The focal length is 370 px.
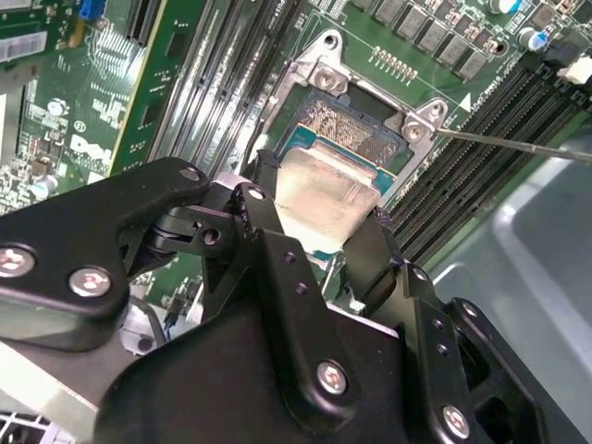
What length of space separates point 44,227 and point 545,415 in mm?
112

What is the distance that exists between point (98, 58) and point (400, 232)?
0.543 feet

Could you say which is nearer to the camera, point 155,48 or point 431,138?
point 155,48

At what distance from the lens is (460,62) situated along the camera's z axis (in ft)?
0.484

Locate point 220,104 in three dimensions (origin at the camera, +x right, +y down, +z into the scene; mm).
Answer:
(-32, -51, 161)

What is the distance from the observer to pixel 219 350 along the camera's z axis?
64 millimetres

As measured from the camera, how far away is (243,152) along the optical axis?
0.174m

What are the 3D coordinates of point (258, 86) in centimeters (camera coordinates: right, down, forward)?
(-1.5, -5.7, 15.7)

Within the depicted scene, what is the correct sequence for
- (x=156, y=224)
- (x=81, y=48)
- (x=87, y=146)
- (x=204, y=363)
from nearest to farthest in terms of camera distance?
(x=204, y=363) < (x=156, y=224) < (x=81, y=48) < (x=87, y=146)

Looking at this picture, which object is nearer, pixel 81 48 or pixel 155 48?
pixel 155 48

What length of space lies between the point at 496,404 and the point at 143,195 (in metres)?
0.100

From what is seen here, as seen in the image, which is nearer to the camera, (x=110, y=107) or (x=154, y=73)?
(x=154, y=73)

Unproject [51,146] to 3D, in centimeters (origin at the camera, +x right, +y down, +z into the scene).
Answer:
(-11.7, -3.5, 17.5)

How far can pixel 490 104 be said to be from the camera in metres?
0.160

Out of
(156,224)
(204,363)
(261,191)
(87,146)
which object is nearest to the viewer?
(204,363)

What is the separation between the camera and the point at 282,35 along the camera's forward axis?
0.146 meters

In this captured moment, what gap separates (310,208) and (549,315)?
0.106 m

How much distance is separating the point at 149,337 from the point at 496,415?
0.253 metres

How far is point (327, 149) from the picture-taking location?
139 mm

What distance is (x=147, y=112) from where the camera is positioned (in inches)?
5.67

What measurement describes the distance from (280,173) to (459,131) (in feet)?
0.255

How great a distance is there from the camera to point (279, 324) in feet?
0.227

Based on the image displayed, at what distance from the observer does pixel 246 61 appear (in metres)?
0.151
